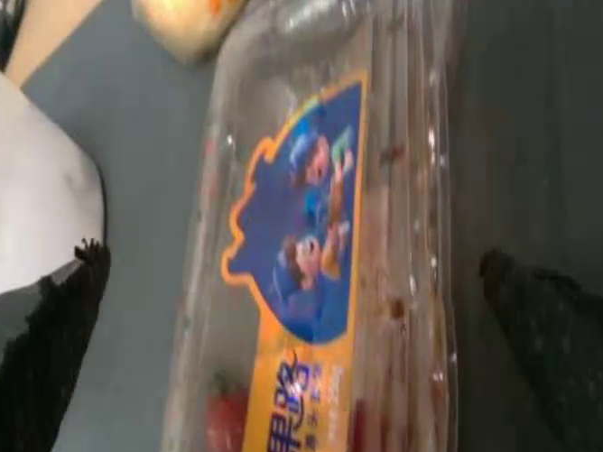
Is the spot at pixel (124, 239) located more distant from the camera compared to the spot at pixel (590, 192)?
Yes
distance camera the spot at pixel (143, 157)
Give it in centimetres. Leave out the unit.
27.8
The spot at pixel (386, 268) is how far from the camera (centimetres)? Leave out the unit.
13.4
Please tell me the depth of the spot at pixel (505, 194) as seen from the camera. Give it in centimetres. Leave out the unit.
14.2
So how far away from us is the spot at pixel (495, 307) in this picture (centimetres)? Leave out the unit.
12.1
